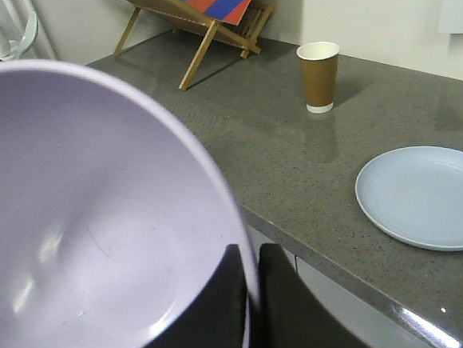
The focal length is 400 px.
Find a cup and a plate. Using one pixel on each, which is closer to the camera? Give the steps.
Cup: pixel (318, 56), depth ≈ 85.7 cm
Plate: pixel (437, 198), depth ≈ 61.0 cm
Compare the depths: 61.0 < 85.7
Closer: plate
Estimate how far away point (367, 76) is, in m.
0.97
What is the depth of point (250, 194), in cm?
69.2
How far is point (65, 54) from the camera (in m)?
1.27
